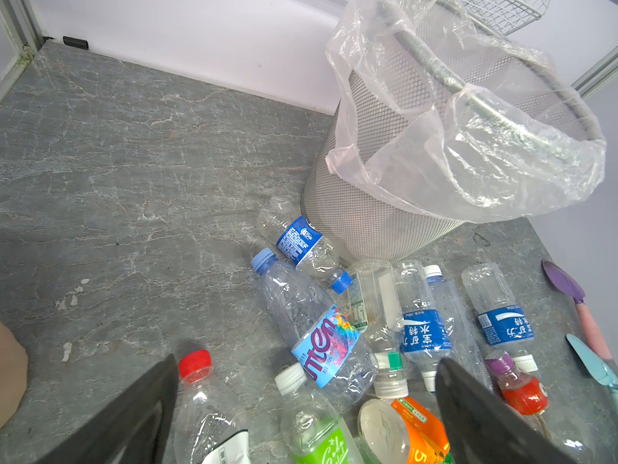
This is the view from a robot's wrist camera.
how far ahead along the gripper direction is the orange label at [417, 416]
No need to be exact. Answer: 12 cm
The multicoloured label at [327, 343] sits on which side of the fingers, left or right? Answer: right
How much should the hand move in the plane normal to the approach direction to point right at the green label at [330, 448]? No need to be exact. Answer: right 3 cm and down 20 cm
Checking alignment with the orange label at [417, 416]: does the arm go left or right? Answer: right
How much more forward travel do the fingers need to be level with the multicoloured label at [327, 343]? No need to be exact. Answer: 15 cm
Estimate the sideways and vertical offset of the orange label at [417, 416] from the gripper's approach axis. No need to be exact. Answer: right 14 cm and down 23 cm
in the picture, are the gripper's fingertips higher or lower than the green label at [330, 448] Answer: higher
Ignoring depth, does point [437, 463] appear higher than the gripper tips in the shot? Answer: no
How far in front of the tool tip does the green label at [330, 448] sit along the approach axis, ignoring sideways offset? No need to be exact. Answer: 7 cm
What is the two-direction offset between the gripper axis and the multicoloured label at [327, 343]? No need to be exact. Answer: right 3 cm and down 16 cm
